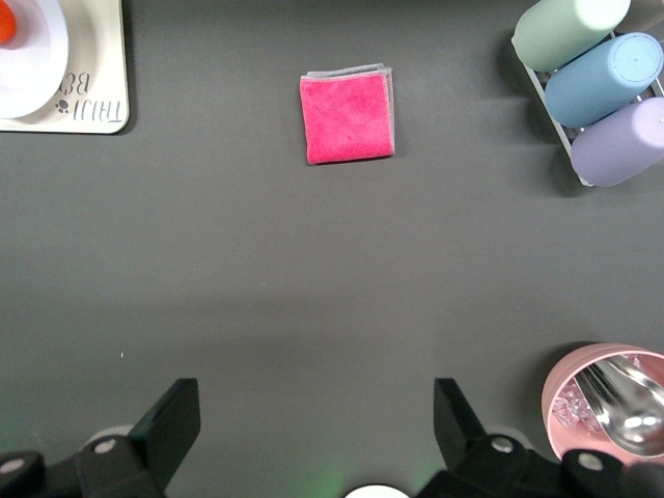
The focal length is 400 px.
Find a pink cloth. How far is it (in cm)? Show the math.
Position in the image: (349, 114)
Endpoints: (344, 68), (353, 160)
Size in pixels = sqrt((353 - 344)**2 + (160 - 68)**2) = 92 px
Real size ~ 12.4 cm
Depth = focal length * real size / size in pixels = 400 * 12.4 / 92 = 53.9 cm
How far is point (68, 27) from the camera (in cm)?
57.2
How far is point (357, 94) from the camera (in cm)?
53.7
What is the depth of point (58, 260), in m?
0.65
